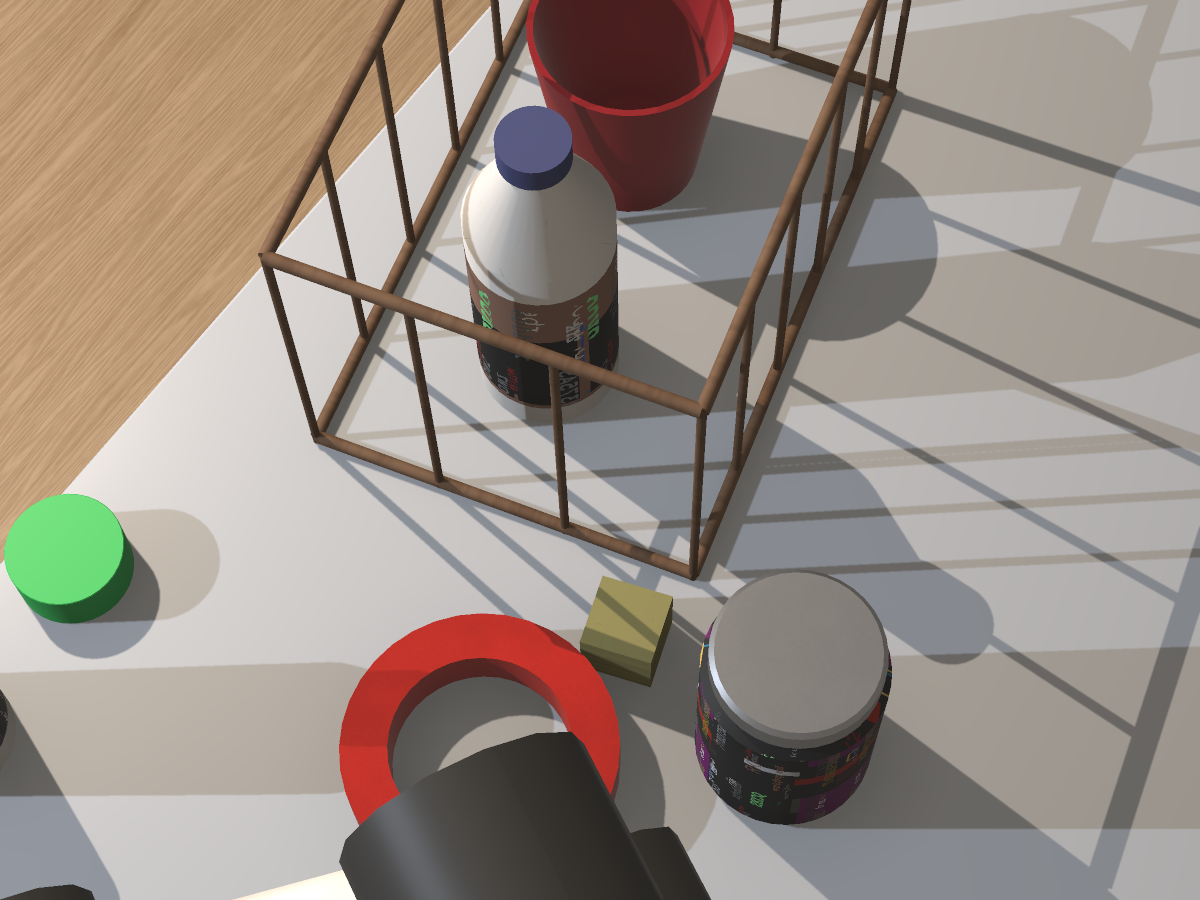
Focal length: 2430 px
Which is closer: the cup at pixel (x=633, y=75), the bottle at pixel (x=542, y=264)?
The bottle sits closer.
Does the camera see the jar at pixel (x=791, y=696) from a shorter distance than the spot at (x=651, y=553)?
yes
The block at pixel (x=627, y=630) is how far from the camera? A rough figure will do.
40 inches.
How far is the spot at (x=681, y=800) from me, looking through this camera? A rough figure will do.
40 inches or so.
